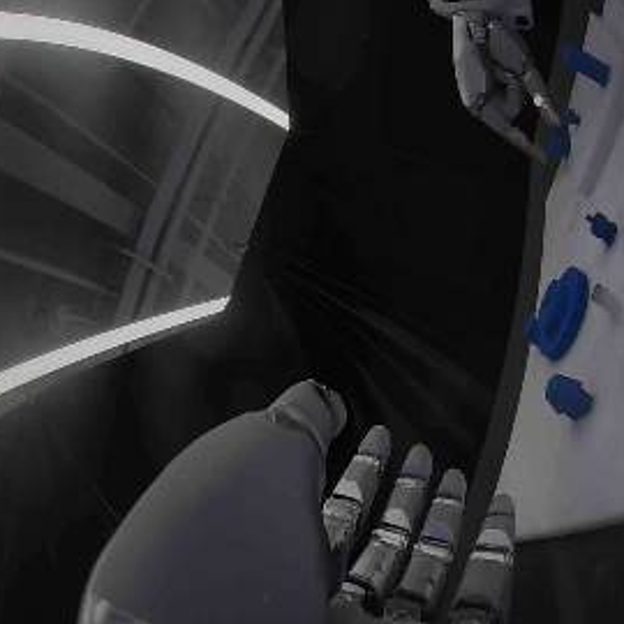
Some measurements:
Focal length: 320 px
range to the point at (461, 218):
113.5 centimetres
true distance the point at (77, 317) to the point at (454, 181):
242.8 centimetres
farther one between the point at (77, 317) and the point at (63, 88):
the point at (77, 317)
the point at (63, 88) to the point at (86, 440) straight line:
183.6 centimetres
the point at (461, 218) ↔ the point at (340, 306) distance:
52.9 centimetres
